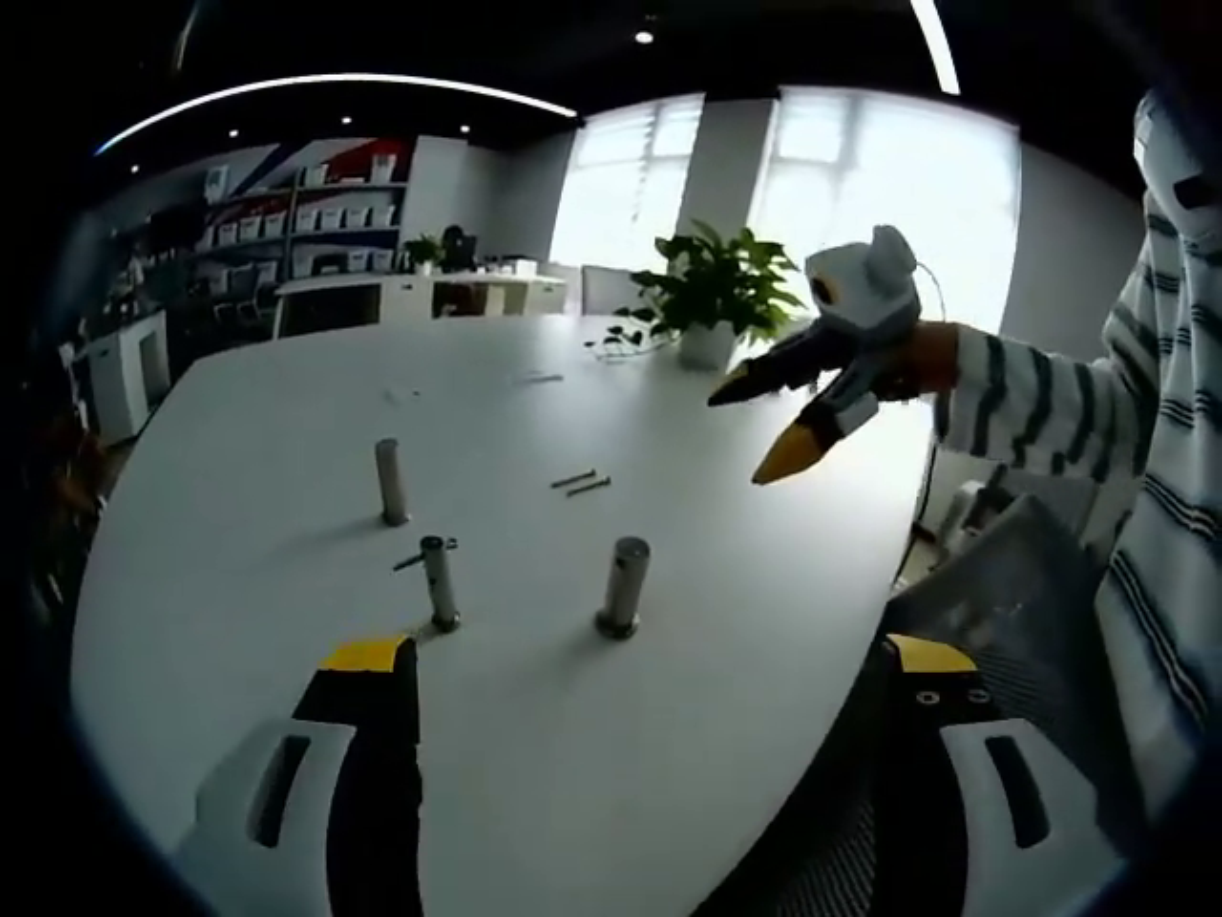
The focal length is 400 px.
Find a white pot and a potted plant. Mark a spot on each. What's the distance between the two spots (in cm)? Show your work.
White pot: pixel (707, 348), depth: about 91.4 cm
Potted plant: pixel (722, 295), depth: about 85.4 cm
Gap in the image plane: about 11.9 cm
Depth gap = 91.4 - 85.4 = 6.0 cm
Straight-line distance = sqrt(gap in the image plane^2 + depth gap^2) = sqrt(11.9^2 + 6.0^2) = 13.3 cm
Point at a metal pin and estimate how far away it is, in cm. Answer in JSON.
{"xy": [617, 621], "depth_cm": 22.9}
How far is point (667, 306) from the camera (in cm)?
85.7
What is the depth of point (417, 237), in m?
3.90
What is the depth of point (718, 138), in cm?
224.4
